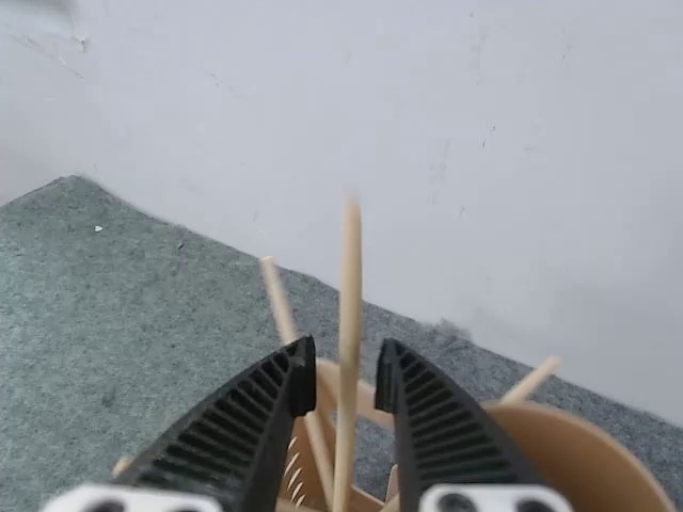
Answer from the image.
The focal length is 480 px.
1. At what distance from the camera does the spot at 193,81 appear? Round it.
40 cm
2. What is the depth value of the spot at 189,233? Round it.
50 cm
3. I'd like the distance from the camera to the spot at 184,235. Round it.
50 cm
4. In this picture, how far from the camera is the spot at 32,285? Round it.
45 cm
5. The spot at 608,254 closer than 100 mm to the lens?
no
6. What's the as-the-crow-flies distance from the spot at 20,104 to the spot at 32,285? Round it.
23 cm
